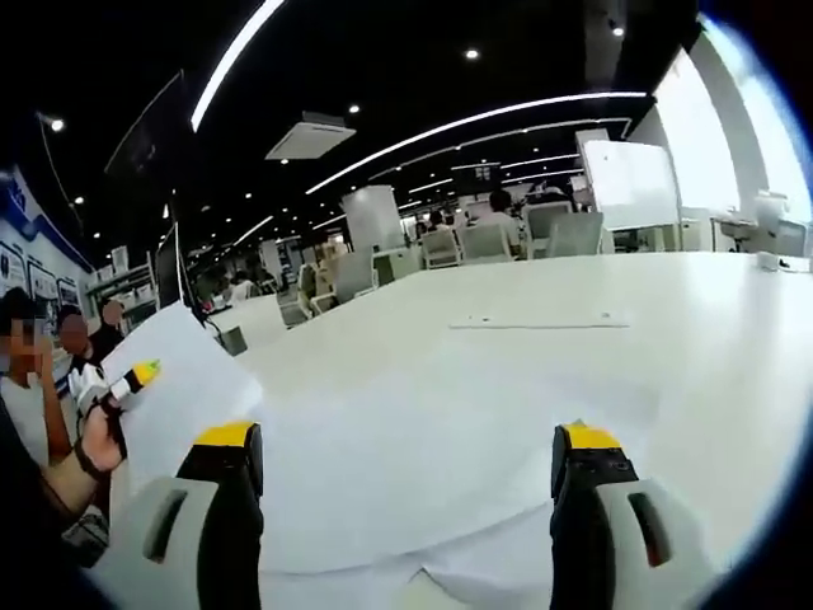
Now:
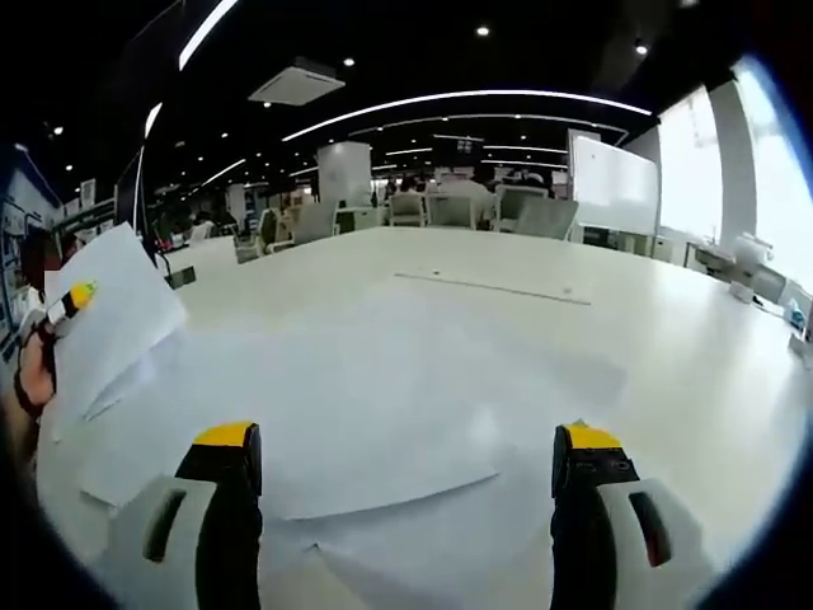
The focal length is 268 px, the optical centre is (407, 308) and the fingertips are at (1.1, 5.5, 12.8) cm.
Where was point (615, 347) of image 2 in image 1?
[656, 368]
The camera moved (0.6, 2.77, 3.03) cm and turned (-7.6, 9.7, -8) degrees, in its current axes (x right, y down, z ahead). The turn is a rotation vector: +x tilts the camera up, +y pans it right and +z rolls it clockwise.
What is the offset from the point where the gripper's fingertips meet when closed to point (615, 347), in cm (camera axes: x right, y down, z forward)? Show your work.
Match in image 1: (656, 368)
Lens distortion: too large to triangulate
Depth by eye ≈ 19.7 cm
Right of the camera ≈ 20.0 cm
Down from the camera ≈ 3.8 cm
From the fingertips = (right, down, depth) - fingertips = (20.0, 3.8, 19.7) - (1.1, 5.5, 12.8) = (18.9, -1.7, 6.9) cm
Between the fingers? no
